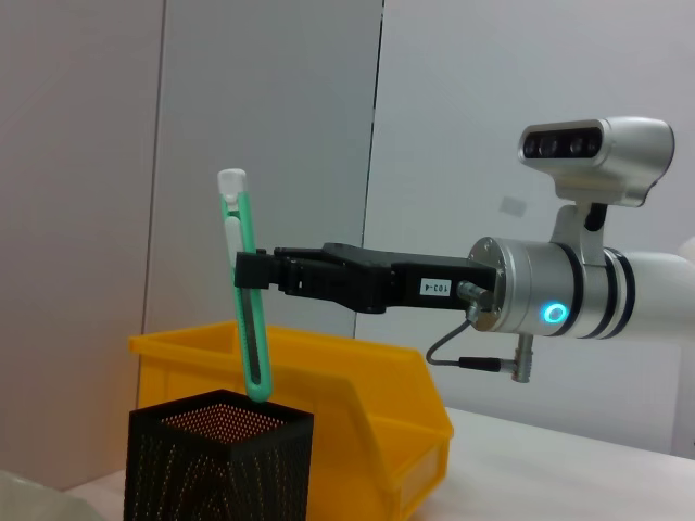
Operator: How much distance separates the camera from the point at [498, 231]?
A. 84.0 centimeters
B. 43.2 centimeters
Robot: A.
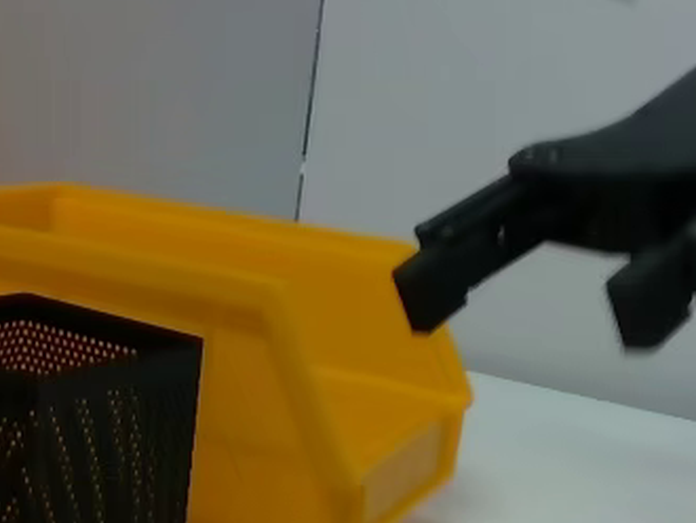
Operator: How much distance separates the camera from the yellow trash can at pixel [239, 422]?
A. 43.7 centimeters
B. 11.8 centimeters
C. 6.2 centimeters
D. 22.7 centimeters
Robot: A.
